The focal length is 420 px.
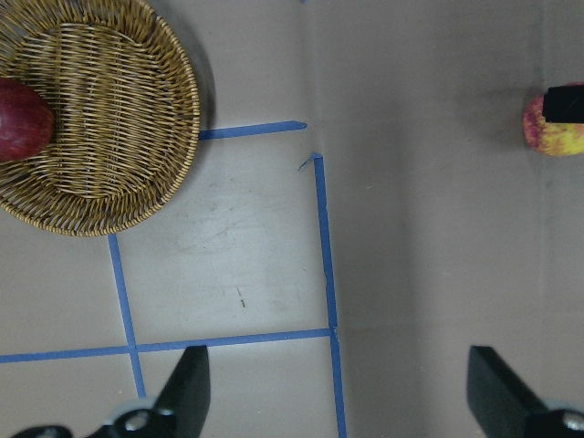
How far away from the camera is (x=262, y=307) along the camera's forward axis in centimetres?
48.5

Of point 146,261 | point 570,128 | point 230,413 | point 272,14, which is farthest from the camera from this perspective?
point 230,413

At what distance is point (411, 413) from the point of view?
1.658 ft

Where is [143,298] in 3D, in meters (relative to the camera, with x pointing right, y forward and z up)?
(-0.175, 0.485, -0.093)

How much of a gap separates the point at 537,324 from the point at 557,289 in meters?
0.05

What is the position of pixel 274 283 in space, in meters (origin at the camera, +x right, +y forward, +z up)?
(-0.025, 0.479, -0.074)

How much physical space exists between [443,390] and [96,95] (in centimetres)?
50.9

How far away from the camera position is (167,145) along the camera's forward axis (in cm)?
44.4

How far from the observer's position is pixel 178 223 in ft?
1.54

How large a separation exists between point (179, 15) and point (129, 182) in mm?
182

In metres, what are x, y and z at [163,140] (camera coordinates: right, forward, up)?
(-0.139, 0.444, 0.082)

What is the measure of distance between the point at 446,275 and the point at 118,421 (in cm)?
42.8

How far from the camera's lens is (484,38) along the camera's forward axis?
43.0cm

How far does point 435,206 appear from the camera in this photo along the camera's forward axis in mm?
461

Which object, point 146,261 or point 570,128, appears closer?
point 570,128

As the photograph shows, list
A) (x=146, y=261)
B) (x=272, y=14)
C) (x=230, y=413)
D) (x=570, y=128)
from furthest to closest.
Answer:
(x=230, y=413)
(x=146, y=261)
(x=272, y=14)
(x=570, y=128)

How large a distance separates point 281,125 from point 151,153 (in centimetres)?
14.2

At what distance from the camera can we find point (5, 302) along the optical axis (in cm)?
48.8

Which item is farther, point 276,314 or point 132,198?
point 276,314

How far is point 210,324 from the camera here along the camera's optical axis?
0.49 meters

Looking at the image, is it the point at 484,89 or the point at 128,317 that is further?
the point at 128,317

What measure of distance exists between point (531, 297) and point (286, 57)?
38.0cm

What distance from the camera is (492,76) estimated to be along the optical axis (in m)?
0.44
